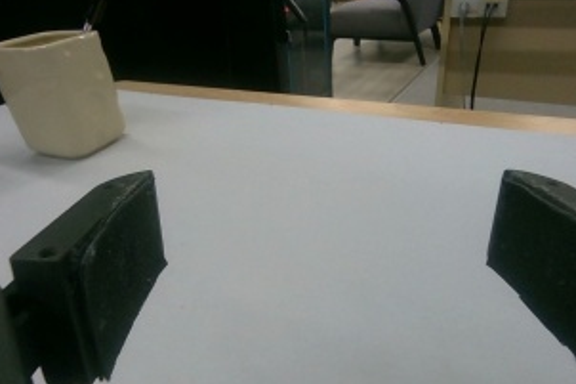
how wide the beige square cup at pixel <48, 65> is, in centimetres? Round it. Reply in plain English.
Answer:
The breadth of the beige square cup at pixel <48, 65> is about 10cm.
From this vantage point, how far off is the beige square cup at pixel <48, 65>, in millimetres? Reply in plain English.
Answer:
The range from the camera to the beige square cup at pixel <48, 65> is 362mm.
